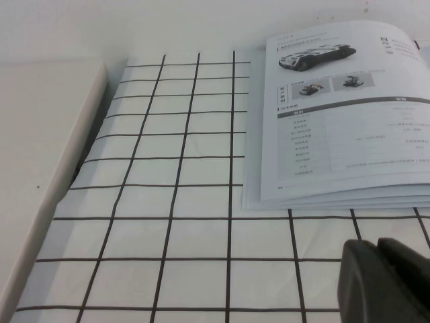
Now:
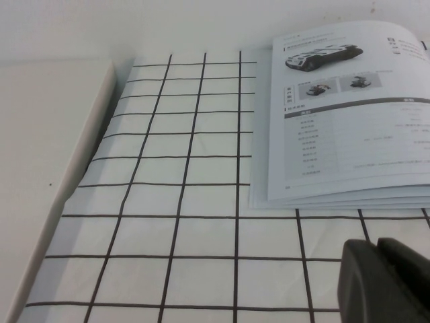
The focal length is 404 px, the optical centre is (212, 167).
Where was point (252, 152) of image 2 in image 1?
[245, 152]
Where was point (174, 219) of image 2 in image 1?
[166, 221]
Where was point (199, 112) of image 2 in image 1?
[192, 112]
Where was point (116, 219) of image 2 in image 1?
[108, 221]
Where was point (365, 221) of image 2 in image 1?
[358, 220]
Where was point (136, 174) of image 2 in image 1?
[128, 176]
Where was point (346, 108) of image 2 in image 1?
[338, 107]
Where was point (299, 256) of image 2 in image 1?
[292, 257]
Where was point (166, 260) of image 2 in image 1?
[159, 262]
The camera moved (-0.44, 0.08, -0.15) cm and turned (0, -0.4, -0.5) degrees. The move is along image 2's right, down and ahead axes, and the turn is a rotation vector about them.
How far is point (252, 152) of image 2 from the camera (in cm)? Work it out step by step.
Same point in image 1: (245, 152)
Lens distortion: small
With the camera's turn undone = (245, 152) rotated by (0, 0.4, 0.5) degrees = (248, 152)
Parallax in x = 248 - 252 = -4 px, too small to triangulate
Depth ≈ 40.4 cm
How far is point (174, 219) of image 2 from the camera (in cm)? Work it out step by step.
Same point in image 1: (166, 221)
Lens distortion: small
With the camera's turn undone = (166, 221) rotated by (0, 0.4, 0.5) degrees = (168, 221)
Parallax in x = 168 - 174 = -6 px, too small to triangulate
Depth ≈ 34.3 cm
